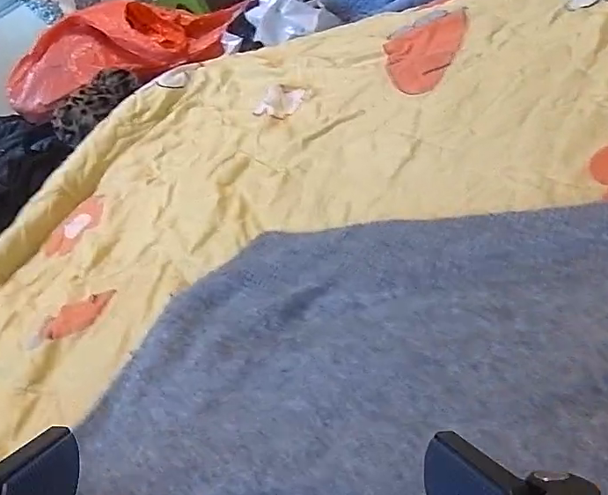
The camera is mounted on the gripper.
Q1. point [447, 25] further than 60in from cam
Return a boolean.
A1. false

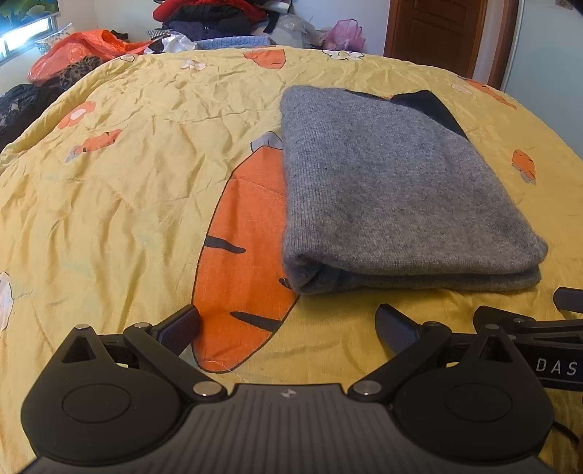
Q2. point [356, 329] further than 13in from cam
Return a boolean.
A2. false

